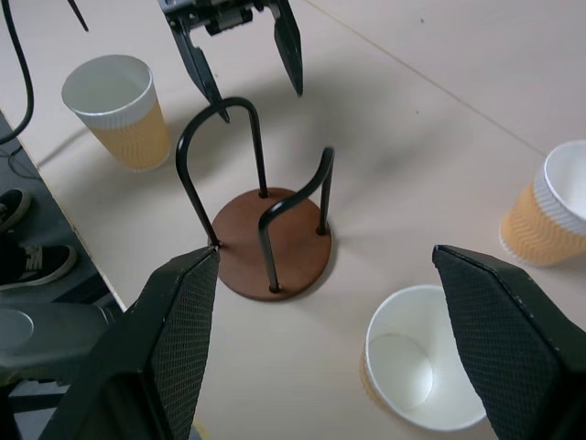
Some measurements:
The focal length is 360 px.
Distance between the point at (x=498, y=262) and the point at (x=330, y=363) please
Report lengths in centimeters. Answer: About 20.9 centimeters
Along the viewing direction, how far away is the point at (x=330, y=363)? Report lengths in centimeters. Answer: About 26.7 centimeters
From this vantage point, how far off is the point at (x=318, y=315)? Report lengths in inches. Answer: About 11.2 inches
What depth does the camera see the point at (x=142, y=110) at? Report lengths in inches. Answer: About 12.0 inches
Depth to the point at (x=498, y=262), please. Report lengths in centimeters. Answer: About 8.2 centimeters
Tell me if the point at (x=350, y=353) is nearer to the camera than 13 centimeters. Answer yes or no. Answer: No
